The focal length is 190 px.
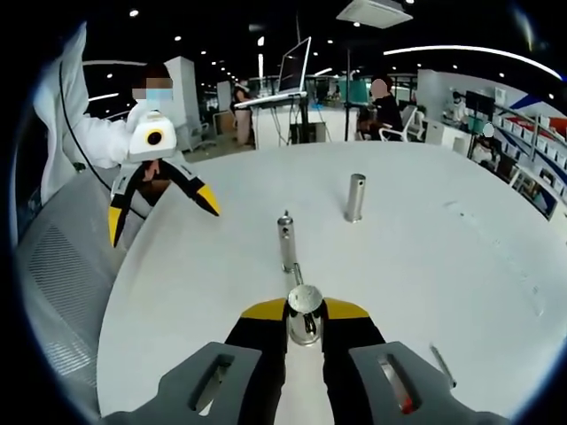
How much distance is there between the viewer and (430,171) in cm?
41.5

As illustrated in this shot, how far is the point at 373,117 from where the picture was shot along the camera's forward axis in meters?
1.810

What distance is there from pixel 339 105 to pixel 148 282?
218.0 centimetres

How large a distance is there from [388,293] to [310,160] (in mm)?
377

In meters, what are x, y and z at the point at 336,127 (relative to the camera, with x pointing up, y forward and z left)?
(1.008, 1.915, -0.463)

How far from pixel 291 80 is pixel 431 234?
0.759 m

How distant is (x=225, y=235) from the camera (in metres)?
0.243

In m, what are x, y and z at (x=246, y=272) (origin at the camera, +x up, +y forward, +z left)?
(-0.061, 0.192, 0.053)

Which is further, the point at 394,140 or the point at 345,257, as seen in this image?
the point at 394,140

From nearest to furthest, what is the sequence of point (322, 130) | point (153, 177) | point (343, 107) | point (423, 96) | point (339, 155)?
point (153, 177)
point (339, 155)
point (343, 107)
point (322, 130)
point (423, 96)

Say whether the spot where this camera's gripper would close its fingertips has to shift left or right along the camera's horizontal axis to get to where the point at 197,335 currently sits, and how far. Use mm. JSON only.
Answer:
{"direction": "left", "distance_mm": 94}

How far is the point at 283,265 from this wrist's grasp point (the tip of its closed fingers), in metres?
0.068

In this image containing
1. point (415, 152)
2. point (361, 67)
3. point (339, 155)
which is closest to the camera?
point (339, 155)

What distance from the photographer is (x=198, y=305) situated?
15.5cm

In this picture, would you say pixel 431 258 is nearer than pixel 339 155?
Yes

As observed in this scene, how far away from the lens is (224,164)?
490mm

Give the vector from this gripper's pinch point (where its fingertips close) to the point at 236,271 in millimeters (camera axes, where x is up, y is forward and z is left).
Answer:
(1, 67, 68)

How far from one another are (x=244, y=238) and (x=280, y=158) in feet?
1.022

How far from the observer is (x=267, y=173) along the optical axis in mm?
410

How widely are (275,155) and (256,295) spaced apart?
43.0 centimetres

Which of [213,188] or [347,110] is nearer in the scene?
[213,188]

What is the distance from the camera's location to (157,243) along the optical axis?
0.230 m

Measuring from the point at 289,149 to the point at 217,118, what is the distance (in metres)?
4.681

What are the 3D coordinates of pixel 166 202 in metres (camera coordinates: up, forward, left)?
(0.030, 0.335, 0.279)

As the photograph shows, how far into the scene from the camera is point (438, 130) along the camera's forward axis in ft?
7.270

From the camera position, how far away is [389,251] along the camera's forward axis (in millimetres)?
204

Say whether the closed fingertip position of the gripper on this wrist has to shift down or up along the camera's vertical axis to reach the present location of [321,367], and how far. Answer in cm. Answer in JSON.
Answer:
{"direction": "down", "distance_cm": 5.5}
